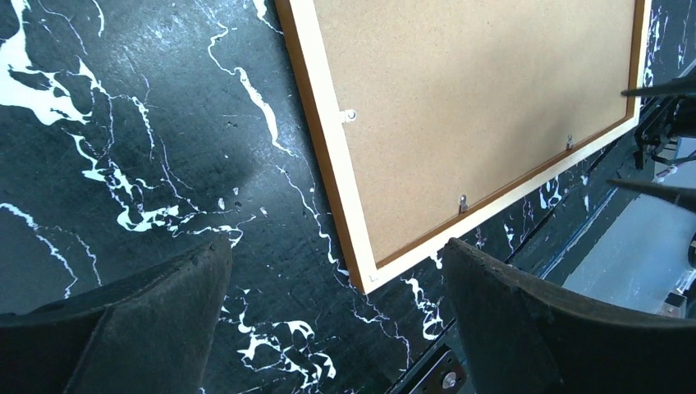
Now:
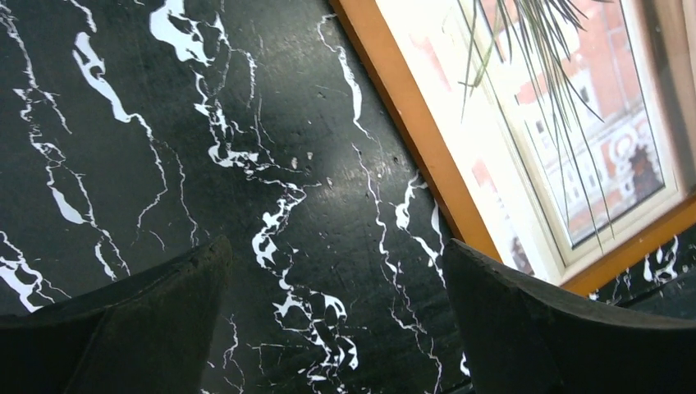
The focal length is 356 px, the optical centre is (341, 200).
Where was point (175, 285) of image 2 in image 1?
on the gripper
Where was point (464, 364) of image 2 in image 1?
[426, 333]
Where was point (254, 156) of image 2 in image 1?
[174, 209]
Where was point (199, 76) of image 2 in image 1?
[78, 138]
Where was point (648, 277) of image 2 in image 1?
[544, 206]
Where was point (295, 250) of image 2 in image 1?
[246, 291]
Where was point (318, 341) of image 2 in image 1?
[292, 367]
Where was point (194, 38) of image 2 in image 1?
[57, 94]
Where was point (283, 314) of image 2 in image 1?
[251, 357]
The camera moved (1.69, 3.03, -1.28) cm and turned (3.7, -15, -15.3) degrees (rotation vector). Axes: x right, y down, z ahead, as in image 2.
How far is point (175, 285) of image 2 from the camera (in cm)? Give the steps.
Match in image 1: it moves with the camera, so can't triangulate
Depth ~ 10.0 cm
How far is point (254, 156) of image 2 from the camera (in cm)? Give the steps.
Match in image 1: (174, 209)
Lens distortion: small
Without the rotation = (174, 209) rotated by (-3.7, 15, 15.3) degrees = (277, 201)
Shift in y = 201 - 156 = 45 px
Pixels from centre = 201 - 200 = 1 px
Depth = (focal length * move down - pixels from centre * move ahead) / shift = (356 * 3.03 - 1 * (-1.28)) / 45 = (1078.68 - (-1.28)) / 45 = 1079.96 / 45 = 24.0 cm
